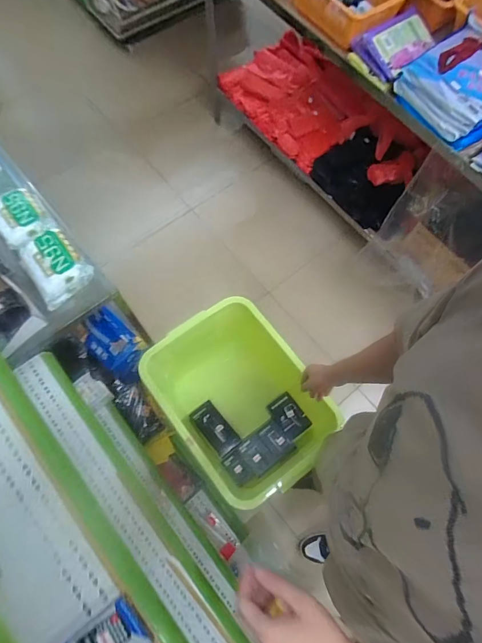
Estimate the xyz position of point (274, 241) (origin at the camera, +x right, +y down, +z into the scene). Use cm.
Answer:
(19.4, -44.1, 212.9)

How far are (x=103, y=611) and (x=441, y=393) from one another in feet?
1.60

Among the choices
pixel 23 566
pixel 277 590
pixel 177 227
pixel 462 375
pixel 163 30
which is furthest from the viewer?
pixel 163 30

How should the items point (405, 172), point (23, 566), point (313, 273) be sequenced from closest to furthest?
point (23, 566) → point (405, 172) → point (313, 273)

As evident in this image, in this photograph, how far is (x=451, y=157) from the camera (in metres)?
1.10

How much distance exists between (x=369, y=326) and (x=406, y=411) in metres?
1.49

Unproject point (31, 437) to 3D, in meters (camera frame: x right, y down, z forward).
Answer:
(-0.305, 0.171, 0.554)

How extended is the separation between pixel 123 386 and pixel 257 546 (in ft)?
2.40

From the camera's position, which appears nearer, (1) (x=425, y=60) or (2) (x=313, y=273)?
(1) (x=425, y=60)

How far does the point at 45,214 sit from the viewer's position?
972mm

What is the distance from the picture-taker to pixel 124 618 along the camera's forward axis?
0.45 meters

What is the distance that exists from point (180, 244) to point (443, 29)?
1400mm

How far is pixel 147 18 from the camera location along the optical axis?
2.09m

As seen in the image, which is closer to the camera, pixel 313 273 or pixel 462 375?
pixel 462 375

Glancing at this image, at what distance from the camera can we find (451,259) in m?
1.37

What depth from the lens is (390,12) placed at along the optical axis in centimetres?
118.0

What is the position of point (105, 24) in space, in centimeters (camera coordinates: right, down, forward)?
(-68.7, -152.3, 212.4)

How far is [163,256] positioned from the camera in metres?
2.14

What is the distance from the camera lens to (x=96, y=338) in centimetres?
117.1

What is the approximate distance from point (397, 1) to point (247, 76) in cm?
77.7

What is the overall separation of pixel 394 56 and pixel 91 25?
67.35 inches

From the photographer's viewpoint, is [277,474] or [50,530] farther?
[277,474]

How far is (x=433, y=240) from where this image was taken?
1390 millimetres
